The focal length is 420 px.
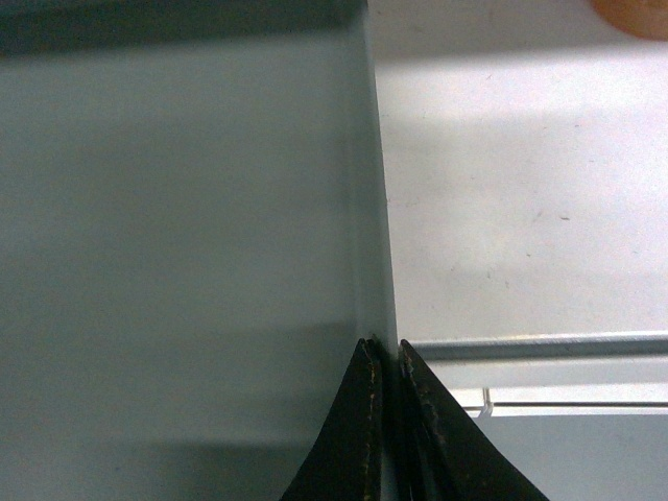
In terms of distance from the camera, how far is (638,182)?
178 mm

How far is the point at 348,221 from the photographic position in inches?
4.67

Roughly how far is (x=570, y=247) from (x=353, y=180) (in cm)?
10.5

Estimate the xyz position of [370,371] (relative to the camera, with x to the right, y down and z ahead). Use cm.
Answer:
(0.6, 2.3, 8.4)

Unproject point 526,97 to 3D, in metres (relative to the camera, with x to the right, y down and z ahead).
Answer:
(0.086, -0.074, 0.192)

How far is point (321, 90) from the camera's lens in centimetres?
13.0

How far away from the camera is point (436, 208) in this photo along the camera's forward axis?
0.578 ft

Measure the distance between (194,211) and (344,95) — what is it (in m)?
0.06

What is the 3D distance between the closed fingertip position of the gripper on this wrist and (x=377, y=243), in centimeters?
2.7

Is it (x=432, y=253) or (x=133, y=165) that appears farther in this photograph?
(x=432, y=253)

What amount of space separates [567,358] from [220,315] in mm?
136

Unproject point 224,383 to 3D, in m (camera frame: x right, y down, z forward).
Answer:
(-0.030, 0.033, 0.107)

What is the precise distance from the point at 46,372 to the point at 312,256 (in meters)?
0.08

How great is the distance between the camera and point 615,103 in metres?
0.19

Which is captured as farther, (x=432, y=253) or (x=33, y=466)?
(x=432, y=253)

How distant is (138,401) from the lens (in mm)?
108

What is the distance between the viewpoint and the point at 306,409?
0.10 m

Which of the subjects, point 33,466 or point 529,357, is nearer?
point 33,466

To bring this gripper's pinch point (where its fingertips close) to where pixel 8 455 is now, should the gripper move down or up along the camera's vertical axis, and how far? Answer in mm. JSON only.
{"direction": "down", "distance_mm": 29}

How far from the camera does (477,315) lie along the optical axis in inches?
6.47

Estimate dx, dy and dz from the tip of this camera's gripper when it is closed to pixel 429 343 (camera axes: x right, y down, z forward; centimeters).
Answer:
(2.4, 0.9, 5.3)

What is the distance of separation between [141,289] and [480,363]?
12.0 centimetres

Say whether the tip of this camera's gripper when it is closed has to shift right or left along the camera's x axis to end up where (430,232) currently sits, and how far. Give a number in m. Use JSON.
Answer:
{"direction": "right", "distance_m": 0.028}

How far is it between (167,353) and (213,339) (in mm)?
13

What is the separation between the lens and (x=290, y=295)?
0.368ft
